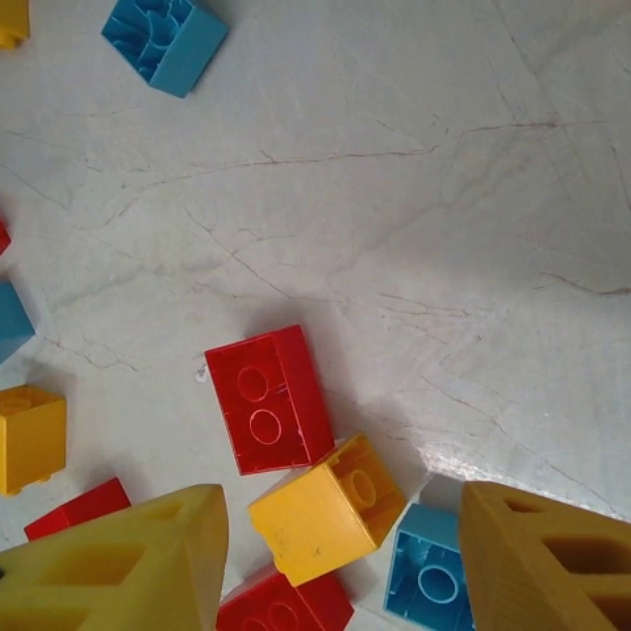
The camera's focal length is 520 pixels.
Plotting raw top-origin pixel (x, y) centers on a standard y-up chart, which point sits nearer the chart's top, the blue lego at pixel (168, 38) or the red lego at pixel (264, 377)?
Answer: the red lego
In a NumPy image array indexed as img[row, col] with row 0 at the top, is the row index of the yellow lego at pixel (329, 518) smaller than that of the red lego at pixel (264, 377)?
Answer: no
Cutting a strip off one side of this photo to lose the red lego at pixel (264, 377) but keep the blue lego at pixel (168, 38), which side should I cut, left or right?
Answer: right
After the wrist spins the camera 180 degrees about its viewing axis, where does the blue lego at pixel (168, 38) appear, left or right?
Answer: right
